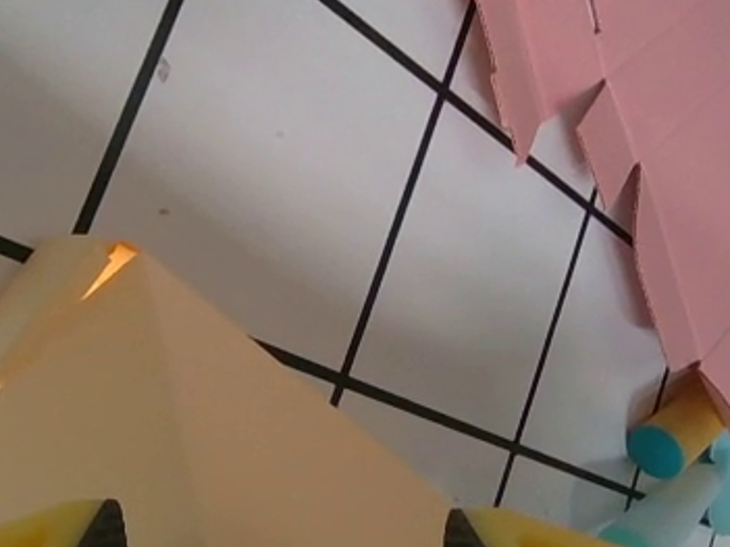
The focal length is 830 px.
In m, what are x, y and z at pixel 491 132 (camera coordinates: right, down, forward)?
(0.044, -0.050, 0.294)

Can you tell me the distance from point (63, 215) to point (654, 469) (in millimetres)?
295

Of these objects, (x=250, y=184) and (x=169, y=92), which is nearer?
(x=169, y=92)

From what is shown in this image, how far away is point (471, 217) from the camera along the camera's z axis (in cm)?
29.2

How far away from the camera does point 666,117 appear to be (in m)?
0.366

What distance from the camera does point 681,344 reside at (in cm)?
37.4

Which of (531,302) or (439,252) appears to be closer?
(439,252)

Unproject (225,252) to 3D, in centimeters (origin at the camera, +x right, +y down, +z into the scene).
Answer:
(-3.8, -0.6, 22.2)

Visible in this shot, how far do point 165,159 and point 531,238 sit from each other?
0.524ft

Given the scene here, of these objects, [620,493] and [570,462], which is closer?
[570,462]

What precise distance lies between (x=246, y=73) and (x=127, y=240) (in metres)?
0.056

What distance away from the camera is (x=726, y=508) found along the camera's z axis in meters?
0.447

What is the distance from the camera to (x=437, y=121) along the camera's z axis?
27.4 centimetres

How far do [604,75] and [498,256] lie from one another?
9.1cm

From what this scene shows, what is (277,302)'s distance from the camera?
238 millimetres

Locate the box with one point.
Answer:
(236, 469)

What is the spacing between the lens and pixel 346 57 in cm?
24.3

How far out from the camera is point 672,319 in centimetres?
36.8
